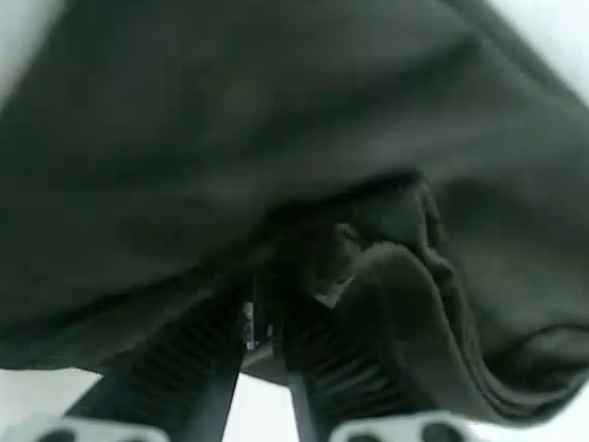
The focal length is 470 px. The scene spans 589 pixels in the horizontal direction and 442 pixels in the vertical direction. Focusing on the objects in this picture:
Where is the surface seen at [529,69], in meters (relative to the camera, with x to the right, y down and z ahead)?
(0.061, -0.039, 0.124)

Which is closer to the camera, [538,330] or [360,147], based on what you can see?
[360,147]

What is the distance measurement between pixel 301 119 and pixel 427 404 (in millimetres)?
78

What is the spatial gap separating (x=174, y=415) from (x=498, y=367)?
12.4 centimetres

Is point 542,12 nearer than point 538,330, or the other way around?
point 542,12

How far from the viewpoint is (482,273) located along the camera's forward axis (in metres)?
0.15

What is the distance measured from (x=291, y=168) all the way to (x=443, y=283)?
0.06 m

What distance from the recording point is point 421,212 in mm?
137

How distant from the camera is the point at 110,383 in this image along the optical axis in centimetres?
8.7

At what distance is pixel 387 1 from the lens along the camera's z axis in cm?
11.4

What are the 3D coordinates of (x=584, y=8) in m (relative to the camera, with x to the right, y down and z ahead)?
(0.073, -0.053, 0.119)

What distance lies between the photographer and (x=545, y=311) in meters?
0.16

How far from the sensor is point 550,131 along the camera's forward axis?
0.13 metres

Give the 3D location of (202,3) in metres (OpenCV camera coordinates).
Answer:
(-0.023, -0.053, 0.116)

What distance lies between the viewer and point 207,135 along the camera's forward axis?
130 millimetres

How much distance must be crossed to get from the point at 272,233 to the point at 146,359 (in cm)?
5.9

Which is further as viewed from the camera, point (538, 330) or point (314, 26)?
point (538, 330)

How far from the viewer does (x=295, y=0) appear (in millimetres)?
115

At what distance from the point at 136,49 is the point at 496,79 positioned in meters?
0.09

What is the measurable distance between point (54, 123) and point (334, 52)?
0.08m

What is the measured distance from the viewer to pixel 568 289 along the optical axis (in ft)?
0.50
